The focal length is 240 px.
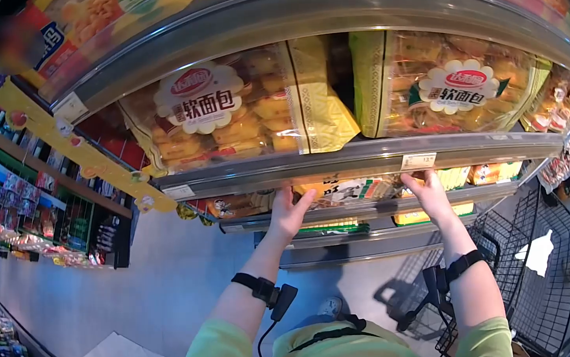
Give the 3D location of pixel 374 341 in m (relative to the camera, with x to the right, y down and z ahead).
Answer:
(0.169, 0.285, 0.339)

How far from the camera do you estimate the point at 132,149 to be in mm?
398

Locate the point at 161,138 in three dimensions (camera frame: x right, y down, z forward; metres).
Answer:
(-0.197, -0.068, 0.350)

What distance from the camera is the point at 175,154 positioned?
1.228 ft

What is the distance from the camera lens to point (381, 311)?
4.174 feet

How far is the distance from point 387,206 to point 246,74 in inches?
19.32

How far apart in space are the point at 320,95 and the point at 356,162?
0.517ft

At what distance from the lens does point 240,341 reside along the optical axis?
0.30m

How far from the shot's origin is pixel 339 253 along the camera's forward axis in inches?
52.73

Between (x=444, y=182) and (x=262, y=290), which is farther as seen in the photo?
(x=444, y=182)

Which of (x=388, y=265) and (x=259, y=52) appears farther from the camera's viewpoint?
(x=388, y=265)

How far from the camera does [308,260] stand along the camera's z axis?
55.12 inches

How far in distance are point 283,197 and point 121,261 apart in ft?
6.58

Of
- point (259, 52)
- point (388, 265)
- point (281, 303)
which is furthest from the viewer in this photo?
point (388, 265)

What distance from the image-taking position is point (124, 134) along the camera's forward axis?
369 mm

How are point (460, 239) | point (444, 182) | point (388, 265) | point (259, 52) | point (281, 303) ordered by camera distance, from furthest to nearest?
point (388, 265) → point (444, 182) → point (281, 303) → point (460, 239) → point (259, 52)

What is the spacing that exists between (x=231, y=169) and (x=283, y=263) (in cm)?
115.2

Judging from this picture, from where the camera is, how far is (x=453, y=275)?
0.973ft

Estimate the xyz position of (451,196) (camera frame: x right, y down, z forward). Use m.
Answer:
(0.492, 0.041, 0.584)

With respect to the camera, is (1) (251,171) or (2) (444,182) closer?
(1) (251,171)

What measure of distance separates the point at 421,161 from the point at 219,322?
422mm

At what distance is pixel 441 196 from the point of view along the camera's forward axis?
1.188 feet

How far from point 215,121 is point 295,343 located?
1.597 ft
